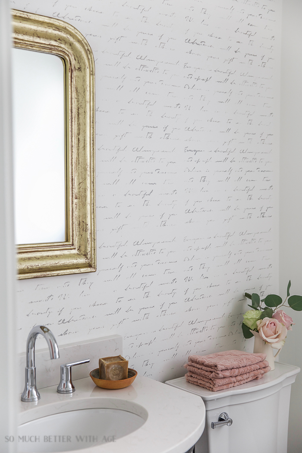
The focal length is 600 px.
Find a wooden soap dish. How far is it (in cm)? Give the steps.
Location: (113, 382)
Endpoints: (92, 380), (133, 380)
Apparent size = 133 - 92 = 41 px
Actual size ~ 12.0 cm
Distance from the camera = focal length * actual size / apparent size = 600 * 12.0 / 41 = 175.6 cm
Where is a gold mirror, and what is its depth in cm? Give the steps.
Location: (57, 142)
Endpoints: (50, 18), (57, 274)
Apparent size = sqrt((57 - 50)**2 + (274 - 18)**2) = 256 px
Actual size ~ 75.3 cm
Distance from the camera = focal length * actual size / apparent size = 600 * 75.3 / 256 = 176.5 cm
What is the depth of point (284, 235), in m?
2.436
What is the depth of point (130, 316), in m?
1.972
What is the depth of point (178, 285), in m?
2.107
